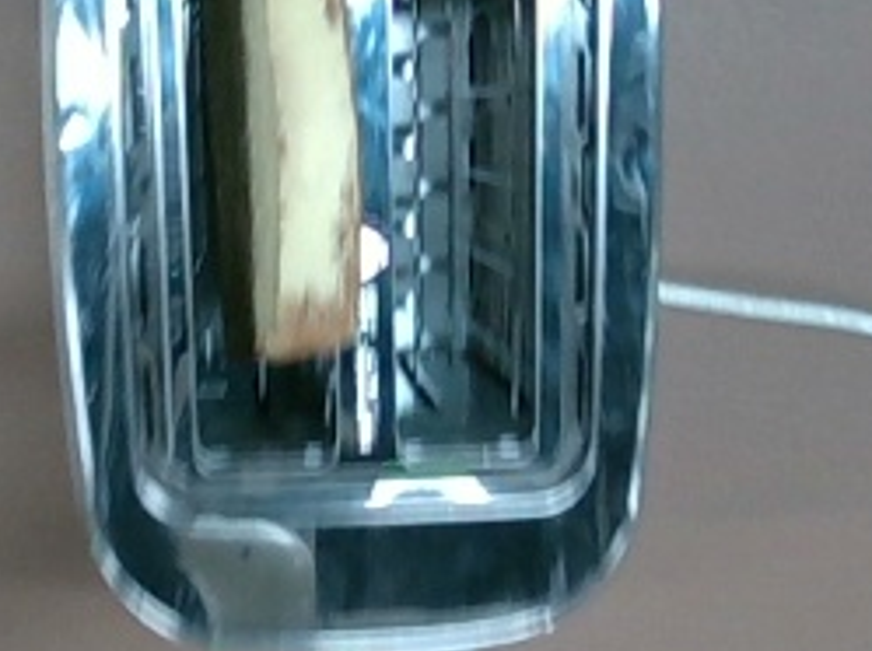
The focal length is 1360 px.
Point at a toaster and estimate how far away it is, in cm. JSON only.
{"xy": [355, 148], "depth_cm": 29.7}
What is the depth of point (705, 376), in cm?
53.6
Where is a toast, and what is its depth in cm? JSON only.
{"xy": [295, 180], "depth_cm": 29.5}
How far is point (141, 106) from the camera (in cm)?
33.7
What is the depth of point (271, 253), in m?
0.305
